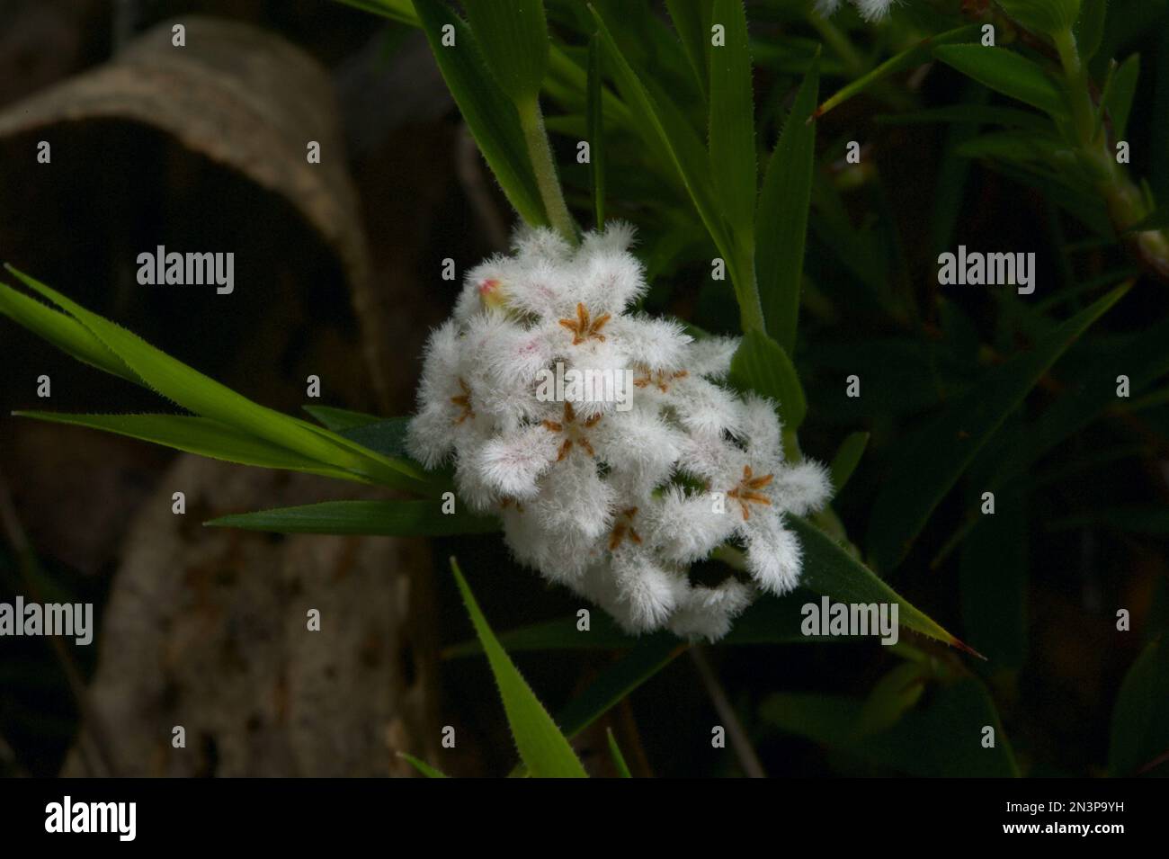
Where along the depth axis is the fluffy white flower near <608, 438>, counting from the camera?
Close to 76 mm.
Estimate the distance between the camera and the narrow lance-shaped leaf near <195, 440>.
The narrow lance-shaped leaf near <195, 440> sits about 81 mm away.
